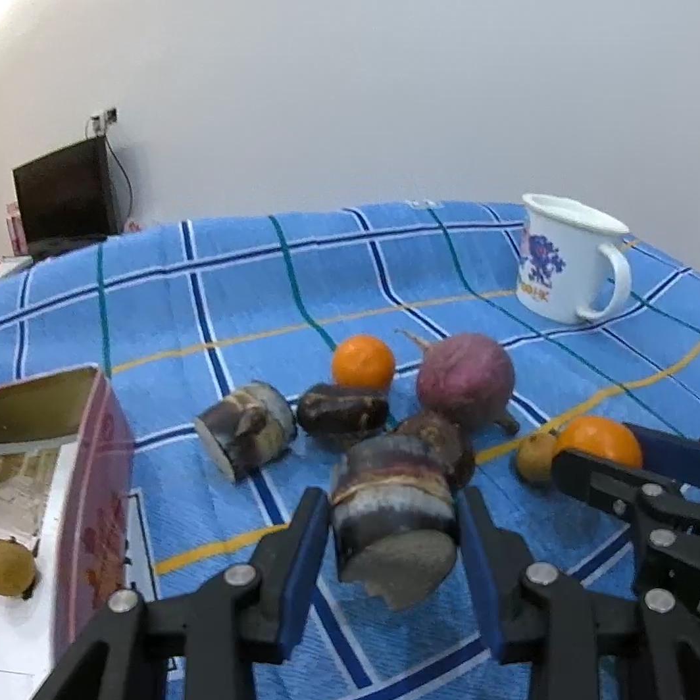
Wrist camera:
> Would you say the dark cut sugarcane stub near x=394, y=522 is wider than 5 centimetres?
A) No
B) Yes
A)
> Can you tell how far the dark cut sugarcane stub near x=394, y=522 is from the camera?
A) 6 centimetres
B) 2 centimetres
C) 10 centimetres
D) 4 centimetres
C)
